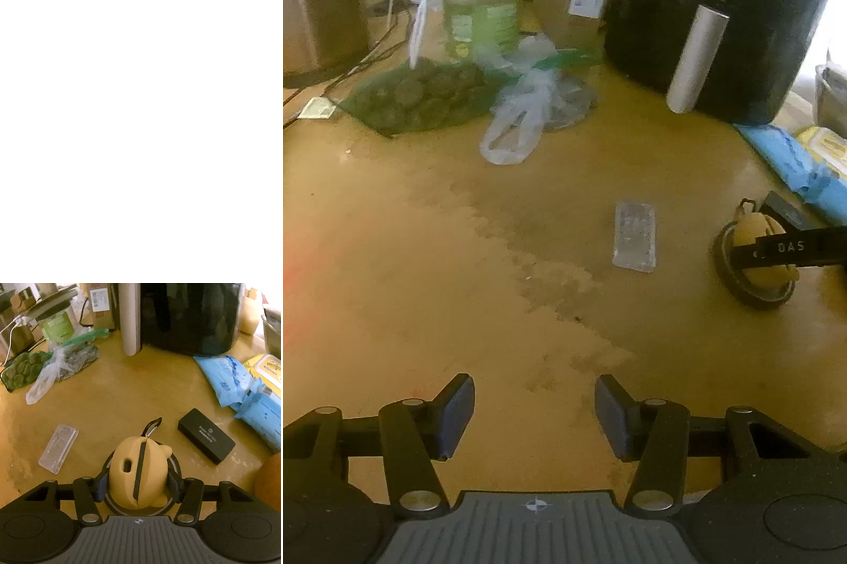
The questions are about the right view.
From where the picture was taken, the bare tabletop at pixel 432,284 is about twenty-eight centimetres away.
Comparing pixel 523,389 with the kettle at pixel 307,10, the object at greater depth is the kettle at pixel 307,10.
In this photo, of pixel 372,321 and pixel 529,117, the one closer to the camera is pixel 372,321.
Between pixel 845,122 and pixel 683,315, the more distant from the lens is pixel 845,122.
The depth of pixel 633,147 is forty centimetres.
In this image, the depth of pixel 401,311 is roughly twenty-six centimetres.
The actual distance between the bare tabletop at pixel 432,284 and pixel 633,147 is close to twenty-five centimetres.
